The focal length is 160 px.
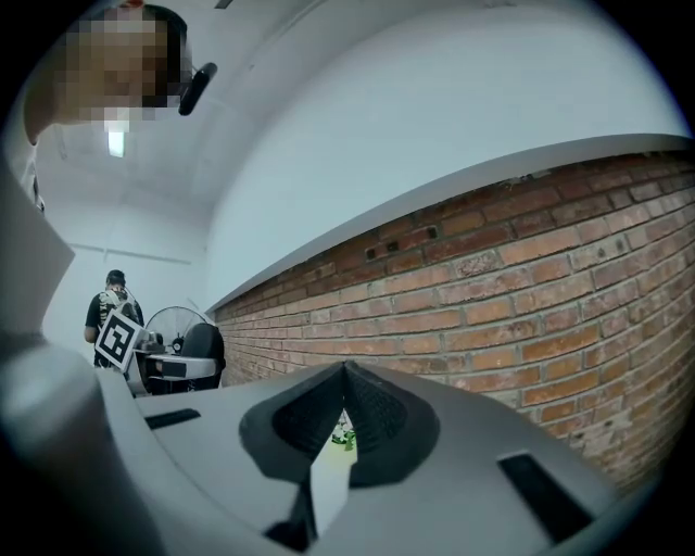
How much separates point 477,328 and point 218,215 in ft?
8.155

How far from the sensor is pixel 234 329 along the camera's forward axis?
4.182 feet

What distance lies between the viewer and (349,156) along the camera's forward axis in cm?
43.1

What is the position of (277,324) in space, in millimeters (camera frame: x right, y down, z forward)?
(-363, 221, 820)

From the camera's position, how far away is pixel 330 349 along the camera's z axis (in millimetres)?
584

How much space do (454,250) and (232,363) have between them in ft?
6.061

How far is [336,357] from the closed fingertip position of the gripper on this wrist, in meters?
0.509

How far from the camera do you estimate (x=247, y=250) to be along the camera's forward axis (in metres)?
0.817

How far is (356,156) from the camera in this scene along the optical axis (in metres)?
0.412

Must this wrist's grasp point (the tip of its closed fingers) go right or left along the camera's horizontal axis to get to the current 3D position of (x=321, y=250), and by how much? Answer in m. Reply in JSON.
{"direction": "left", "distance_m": 0.079}

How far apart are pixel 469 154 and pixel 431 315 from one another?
38.3 cm

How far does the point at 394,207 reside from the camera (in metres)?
0.376

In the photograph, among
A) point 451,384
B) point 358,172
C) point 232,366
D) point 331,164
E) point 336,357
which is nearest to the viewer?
point 451,384

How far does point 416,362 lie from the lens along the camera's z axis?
0.401 m

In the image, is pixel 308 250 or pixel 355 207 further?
pixel 308 250

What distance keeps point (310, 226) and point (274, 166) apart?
24.34 inches

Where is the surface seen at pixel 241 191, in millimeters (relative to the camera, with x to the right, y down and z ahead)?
(-849, -742, 1103)

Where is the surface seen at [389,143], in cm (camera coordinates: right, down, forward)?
(11.5, -36.8, 35.1)

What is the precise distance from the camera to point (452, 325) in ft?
1.182

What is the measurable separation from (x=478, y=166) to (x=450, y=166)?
0.060 m

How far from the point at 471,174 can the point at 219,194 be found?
2955 millimetres

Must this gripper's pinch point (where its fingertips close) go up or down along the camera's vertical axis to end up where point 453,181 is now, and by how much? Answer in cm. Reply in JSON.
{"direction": "up", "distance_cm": 27.2}

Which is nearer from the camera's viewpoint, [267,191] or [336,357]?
[336,357]

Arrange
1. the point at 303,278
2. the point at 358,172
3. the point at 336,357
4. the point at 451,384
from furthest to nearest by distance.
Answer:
the point at 303,278
the point at 336,357
the point at 358,172
the point at 451,384

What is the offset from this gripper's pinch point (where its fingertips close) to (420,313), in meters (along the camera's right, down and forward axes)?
(0.207, 0.029, 0.305)

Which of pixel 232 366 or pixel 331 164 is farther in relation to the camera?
pixel 232 366

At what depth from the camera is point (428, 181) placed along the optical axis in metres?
0.291
